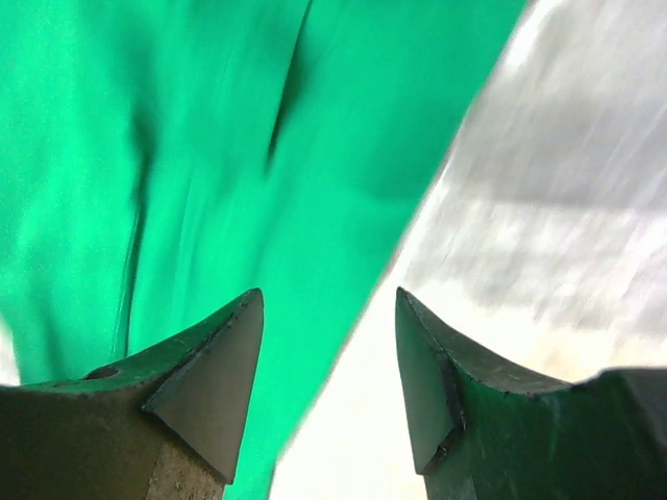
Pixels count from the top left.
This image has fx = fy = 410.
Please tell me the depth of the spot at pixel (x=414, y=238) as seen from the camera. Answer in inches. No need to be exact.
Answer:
8 inches.
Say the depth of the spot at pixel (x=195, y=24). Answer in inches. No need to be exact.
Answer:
7 inches.
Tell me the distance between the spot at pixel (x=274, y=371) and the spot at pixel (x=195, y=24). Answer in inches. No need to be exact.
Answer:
8 inches.
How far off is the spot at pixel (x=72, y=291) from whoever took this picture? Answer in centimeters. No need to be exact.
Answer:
28 centimeters.
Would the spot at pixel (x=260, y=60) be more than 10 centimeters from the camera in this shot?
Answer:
Yes.
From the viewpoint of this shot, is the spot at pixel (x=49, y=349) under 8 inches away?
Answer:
No.
